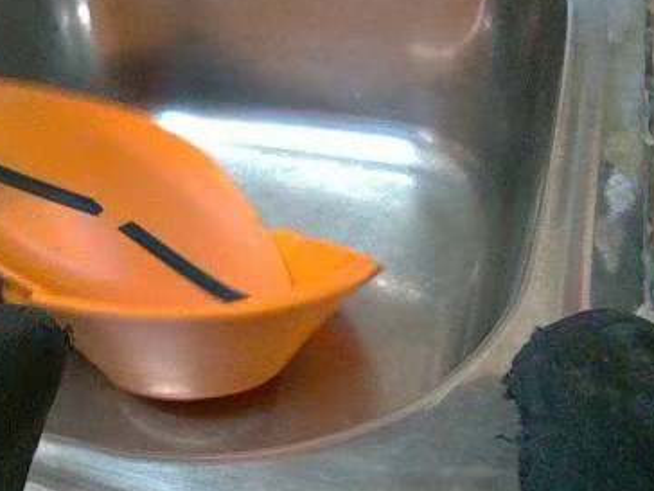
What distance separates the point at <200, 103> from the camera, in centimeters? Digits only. 51.6
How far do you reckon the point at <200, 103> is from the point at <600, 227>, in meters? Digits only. 0.355
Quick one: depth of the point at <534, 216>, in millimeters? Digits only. 240
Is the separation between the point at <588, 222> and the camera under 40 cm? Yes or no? Yes.
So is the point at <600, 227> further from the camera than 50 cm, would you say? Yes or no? No.
